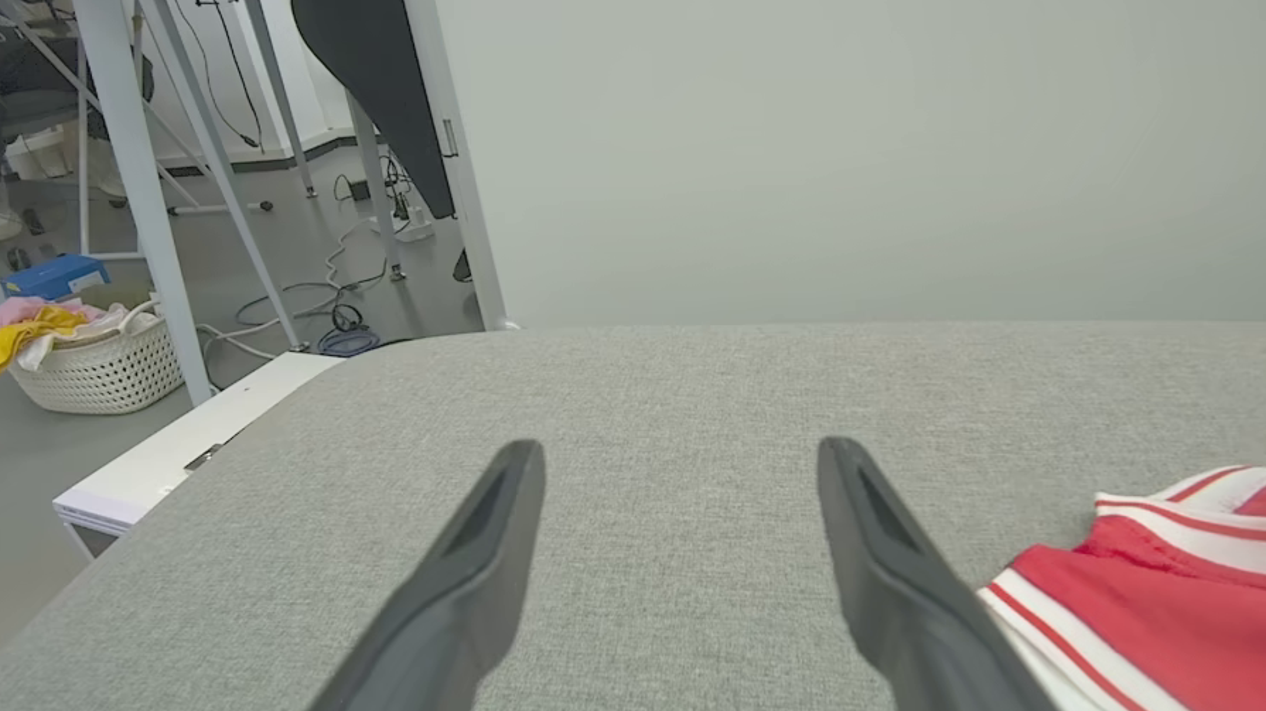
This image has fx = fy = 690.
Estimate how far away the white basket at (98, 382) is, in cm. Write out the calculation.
True size ≈ 12.8 cm
Opposite edges: (86, 343), (108, 414)
Size in pixels = sqrt((108 - 86)^2 + (414 - 343)^2) = 74 px
Depth = focal length * true size / size in pixels = 690 * 12.8 / 74 = 119.4 cm
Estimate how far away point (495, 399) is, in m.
0.391
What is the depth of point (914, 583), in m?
0.077
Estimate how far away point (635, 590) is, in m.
0.255
